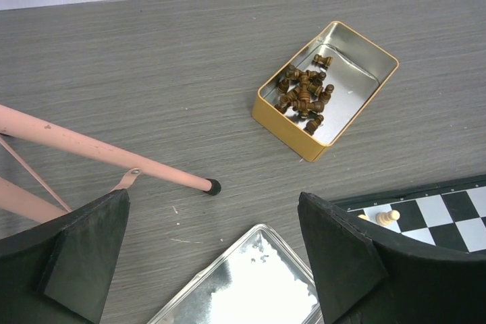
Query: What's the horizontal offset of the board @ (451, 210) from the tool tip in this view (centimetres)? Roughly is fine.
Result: 29 cm right
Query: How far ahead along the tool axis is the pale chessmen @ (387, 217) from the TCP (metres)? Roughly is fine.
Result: 0.08 m
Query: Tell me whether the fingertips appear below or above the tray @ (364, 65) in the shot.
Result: below
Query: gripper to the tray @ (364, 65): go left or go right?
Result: right
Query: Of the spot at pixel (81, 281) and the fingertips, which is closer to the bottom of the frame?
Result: the spot at pixel (81, 281)
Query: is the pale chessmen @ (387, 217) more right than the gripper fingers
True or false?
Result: true
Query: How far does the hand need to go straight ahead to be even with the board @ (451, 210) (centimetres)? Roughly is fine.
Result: 10 cm
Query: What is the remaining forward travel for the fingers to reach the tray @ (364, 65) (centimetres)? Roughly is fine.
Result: 33 cm
